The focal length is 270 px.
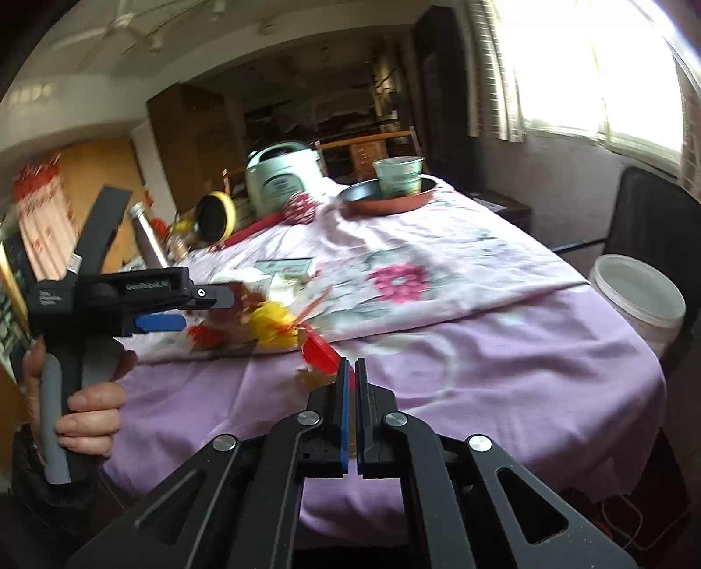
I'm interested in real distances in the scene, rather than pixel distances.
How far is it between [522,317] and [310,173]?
0.643 metres

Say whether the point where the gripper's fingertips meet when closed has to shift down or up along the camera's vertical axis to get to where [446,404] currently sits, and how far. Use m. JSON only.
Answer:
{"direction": "down", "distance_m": 0.042}

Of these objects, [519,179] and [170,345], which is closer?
[170,345]

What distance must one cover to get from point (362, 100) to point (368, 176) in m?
3.871

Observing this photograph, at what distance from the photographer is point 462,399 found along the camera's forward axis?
7.08 inches

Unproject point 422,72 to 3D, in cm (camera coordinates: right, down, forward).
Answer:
(56.5, -181.7, 156.3)

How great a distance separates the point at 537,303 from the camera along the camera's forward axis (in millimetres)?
249

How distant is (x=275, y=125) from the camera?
4.012m

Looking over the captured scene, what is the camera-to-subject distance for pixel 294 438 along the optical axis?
0.231 feet

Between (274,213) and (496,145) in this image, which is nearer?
(274,213)

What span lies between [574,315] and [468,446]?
0.816 ft

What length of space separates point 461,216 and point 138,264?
2104mm

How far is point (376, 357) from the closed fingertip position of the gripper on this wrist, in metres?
0.120

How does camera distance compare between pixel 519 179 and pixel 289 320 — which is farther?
pixel 519 179

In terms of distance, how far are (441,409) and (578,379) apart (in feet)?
0.403

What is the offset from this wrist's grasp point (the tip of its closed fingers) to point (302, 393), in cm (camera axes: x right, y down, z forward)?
(-4.6, 4.9, 9.8)

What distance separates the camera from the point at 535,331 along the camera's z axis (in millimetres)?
221

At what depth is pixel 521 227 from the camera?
1253 mm

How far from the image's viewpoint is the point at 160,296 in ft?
0.443

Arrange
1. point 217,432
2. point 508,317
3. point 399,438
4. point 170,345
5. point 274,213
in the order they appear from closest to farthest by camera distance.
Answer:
point 399,438 < point 217,432 < point 508,317 < point 170,345 < point 274,213

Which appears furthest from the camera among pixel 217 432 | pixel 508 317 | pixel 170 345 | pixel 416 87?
pixel 416 87

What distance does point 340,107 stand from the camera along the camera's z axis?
397.7 centimetres

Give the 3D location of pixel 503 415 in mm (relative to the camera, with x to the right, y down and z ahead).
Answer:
(108, 84, 158)

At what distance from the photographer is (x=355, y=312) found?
0.992ft

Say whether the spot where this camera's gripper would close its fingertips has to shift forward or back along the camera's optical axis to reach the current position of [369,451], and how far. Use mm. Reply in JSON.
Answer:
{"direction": "back", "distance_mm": 60}

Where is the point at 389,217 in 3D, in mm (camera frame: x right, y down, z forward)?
(80, -176, 570)

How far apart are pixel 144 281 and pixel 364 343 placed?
0.201m
